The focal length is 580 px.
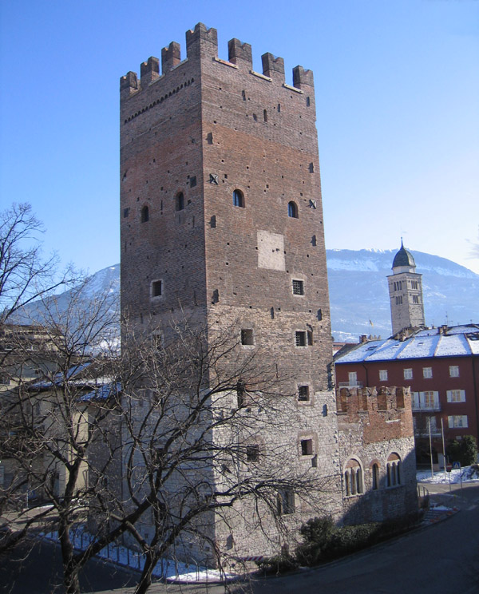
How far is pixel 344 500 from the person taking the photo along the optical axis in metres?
25.9

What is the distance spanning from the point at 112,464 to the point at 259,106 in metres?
17.3

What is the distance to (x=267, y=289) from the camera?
81.4ft

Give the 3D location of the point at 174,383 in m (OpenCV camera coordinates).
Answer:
(-1.79, 2.38, 15.85)

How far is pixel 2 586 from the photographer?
793 inches

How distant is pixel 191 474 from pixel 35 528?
847 centimetres

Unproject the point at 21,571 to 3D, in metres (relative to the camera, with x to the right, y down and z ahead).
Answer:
(-7.99, 10.08, 21.19)

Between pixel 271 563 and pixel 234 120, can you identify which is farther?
pixel 234 120

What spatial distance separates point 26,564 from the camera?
22078 millimetres

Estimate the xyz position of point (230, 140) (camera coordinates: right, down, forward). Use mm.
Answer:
(-395, -6747, 24797)

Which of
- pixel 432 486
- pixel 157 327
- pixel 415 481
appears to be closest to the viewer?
pixel 157 327

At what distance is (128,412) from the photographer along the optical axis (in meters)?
14.8

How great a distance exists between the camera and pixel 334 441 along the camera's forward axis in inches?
1018

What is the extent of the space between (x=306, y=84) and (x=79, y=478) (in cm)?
2367

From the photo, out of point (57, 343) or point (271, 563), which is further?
point (271, 563)

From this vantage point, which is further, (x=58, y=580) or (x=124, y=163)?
(x=124, y=163)

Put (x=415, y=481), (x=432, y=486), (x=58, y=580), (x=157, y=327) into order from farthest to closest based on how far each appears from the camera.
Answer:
(x=432, y=486) → (x=415, y=481) → (x=157, y=327) → (x=58, y=580)

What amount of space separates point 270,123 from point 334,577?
1920 cm

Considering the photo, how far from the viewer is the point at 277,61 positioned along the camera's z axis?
2756cm

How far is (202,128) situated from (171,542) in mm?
16883

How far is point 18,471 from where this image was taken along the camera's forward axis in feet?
42.5

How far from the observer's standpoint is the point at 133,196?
2716 cm

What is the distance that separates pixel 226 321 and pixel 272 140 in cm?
906
